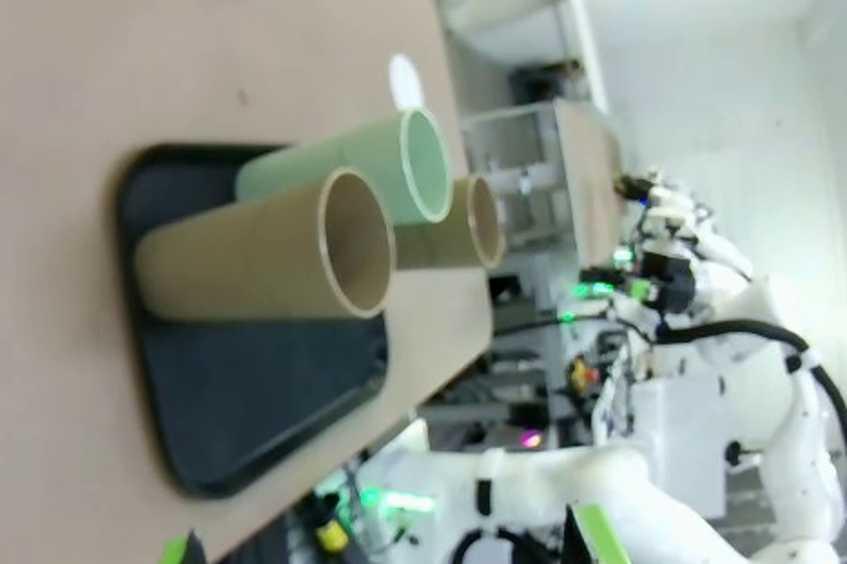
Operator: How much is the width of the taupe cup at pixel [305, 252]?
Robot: 2.9 inches.
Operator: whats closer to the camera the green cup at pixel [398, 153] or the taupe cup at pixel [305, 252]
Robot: The taupe cup.
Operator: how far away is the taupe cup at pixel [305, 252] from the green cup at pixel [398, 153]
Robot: 5.4 inches.
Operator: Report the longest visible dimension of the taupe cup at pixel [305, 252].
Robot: 6.6 inches.
